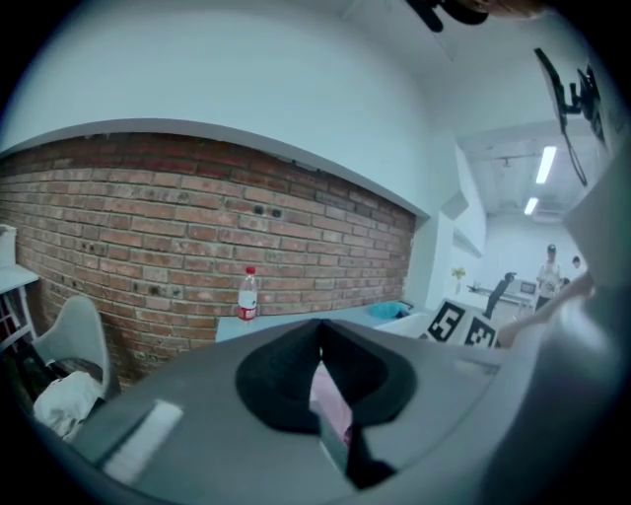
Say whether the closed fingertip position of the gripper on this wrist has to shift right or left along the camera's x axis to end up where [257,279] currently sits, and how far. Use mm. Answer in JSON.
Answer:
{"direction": "left", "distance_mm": 251}

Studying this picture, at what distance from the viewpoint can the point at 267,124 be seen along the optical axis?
0.401 m

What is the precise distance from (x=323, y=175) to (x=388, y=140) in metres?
0.446

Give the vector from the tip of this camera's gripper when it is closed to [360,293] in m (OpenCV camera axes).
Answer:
(0.250, 0.220, 0.744)

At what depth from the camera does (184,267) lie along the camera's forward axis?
44.0 centimetres

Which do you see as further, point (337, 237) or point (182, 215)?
point (337, 237)

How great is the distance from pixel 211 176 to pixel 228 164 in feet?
0.256

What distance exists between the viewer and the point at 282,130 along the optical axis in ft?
1.401

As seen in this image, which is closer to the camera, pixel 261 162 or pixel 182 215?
pixel 182 215

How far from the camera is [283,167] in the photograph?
0.576m

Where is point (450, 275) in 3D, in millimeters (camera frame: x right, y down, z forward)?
(1494, 313, 1334)

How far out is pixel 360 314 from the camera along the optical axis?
76.2 cm

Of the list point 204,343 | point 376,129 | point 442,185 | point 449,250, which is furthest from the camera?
point 449,250

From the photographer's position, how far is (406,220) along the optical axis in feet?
3.345

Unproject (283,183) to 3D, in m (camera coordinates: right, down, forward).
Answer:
(-0.142, -0.269, 0.585)

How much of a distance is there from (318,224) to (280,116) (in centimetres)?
46.4

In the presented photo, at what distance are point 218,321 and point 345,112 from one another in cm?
105.9

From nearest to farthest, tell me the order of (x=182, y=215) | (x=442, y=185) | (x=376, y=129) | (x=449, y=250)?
(x=182, y=215) → (x=376, y=129) → (x=442, y=185) → (x=449, y=250)

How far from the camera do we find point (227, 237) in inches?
19.99

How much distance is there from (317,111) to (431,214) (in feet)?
3.382

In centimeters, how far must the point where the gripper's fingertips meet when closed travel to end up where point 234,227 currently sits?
53.5

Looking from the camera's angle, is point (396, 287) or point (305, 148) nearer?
point (305, 148)

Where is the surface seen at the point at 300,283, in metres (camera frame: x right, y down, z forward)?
(-0.079, 0.163, 0.667)

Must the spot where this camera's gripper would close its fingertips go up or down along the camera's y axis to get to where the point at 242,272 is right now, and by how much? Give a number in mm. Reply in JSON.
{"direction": "down", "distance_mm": 44}

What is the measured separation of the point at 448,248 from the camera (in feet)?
3.385

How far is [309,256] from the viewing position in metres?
0.675

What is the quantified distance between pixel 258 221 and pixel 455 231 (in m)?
1.967
